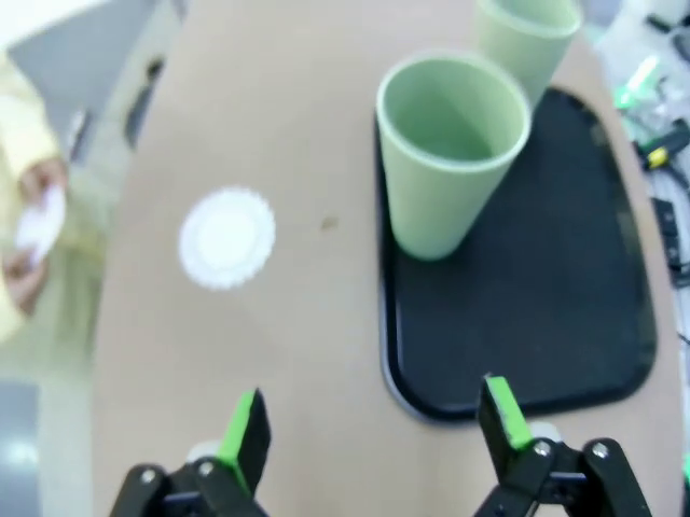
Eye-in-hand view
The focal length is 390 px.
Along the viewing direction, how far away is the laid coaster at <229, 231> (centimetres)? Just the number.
36.8

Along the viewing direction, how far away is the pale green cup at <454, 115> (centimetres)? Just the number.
25.1

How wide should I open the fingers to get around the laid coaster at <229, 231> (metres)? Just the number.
0.103

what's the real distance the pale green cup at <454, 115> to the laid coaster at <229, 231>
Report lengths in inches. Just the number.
9.1

